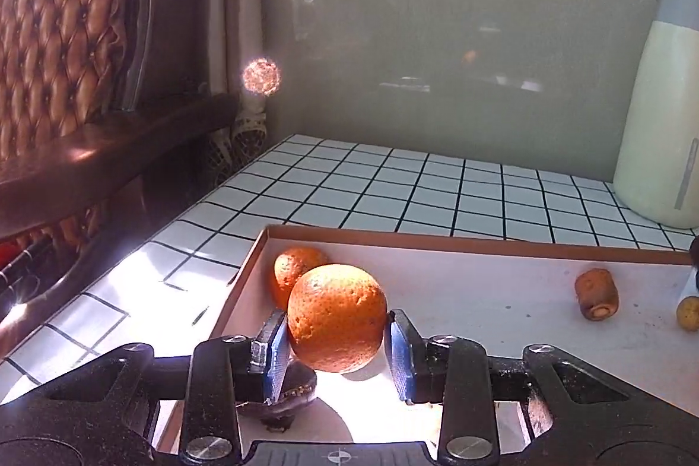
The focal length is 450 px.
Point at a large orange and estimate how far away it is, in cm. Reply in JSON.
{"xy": [336, 316], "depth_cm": 13.5}
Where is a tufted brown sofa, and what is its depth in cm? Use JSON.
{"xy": [2, 53], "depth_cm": 50.9}
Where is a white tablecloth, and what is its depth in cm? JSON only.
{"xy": [399, 189], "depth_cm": 46.1}
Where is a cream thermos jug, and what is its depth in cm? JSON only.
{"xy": [690, 105], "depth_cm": 33.9}
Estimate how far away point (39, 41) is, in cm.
47.5
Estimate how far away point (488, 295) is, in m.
0.286
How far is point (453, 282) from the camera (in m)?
0.286
